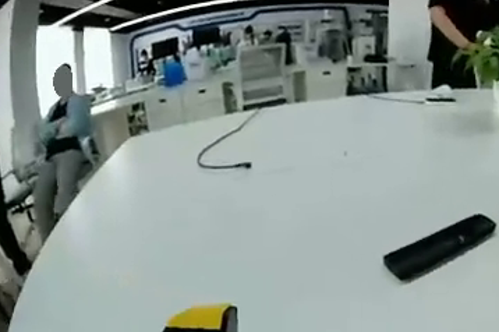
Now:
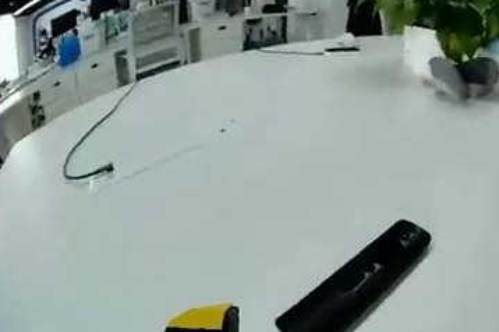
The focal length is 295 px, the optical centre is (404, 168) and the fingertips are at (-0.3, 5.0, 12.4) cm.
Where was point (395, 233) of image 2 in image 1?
[472, 221]
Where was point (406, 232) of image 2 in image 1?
[480, 222]
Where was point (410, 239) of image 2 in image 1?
[482, 227]
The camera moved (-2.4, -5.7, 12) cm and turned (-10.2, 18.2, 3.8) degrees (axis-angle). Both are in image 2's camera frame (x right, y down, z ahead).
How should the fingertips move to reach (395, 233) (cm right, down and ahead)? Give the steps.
Match in image 1: (472, 221)
Lens distortion: small
Corrected for the turn = (472, 221) rotated by (10.2, -18.2, -3.8) degrees = (378, 166)
Disparity in y = 166 - 233 = -67 px
Pixels from centre = 166 - 168 = -2 px
Depth = (focal length * move down - pixels from centre * move ahead) / disparity = (295 * (-5.7) - (-2) * 12) / (-67) = (-1681.5 - (-24)) / (-67) = -1657.5 / (-67) = 24.7 cm
Right of the camera = (x - centre x) * depth / focal length = (395 - 404) * 24.7 / 295 = -0.8 cm
Down from the camera = (y - centre y) * depth / focal length = (233 - 168) * 24.7 / 295 = 5.4 cm
From the fingertips = (right, down, depth) - fingertips = (-0.8, 5.4, 24.7) - (-0.3, 5.0, 12.4) = (-0.5, 0.4, 12.3) cm
Between the fingers? no
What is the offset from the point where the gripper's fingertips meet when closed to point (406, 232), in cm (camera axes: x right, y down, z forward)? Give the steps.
Match in image 1: (480, 222)
Lens distortion: small
Corrected for the turn = (480, 222) rotated by (10.2, -18.2, -3.8) degrees = (386, 166)
Disparity in y = 166 - 232 = -66 px
Pixels from centre = 166 - 168 = -2 px
Depth = (focal length * move down - pixels from centre * move ahead) / disparity = (295 * (-5.7) - (-2) * 12) / (-66) = (-1681.5 - (-24)) / (-66) = -1657.5 / (-66) = 25.1 cm
Right of the camera = (x - centre x) * depth / focal length = (406 - 404) * 25.1 / 295 = 0.2 cm
Down from the camera = (y - centre y) * depth / focal length = (232 - 168) * 25.1 / 295 = 5.4 cm
From the fingertips = (right, down, depth) - fingertips = (0.2, 5.4, 25.1) - (-0.3, 5.0, 12.4) = (0.5, 0.4, 12.7) cm
Between the fingers? no
